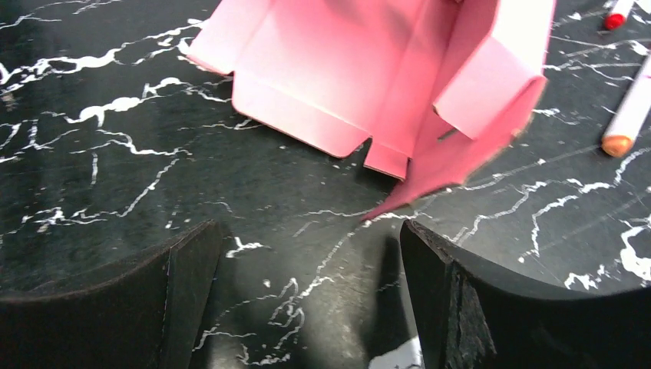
Operator: How far to go forward till I'm level with the orange-tipped marker at (622, 131) in centimetres? Leave out the unit.
Robot: 5.7
Operator: Figure out whether the red-capped marker at (616, 18) lies left or right of the hand.
Robot: right
Operator: Left or right of the claw is the orange-tipped marker at (622, 131)?
Robot: right
Operator: The red-capped marker at (616, 18) — how far ahead of the fingertips along the approach axis in centimetres? Leave out the unit.
Robot: 14.1
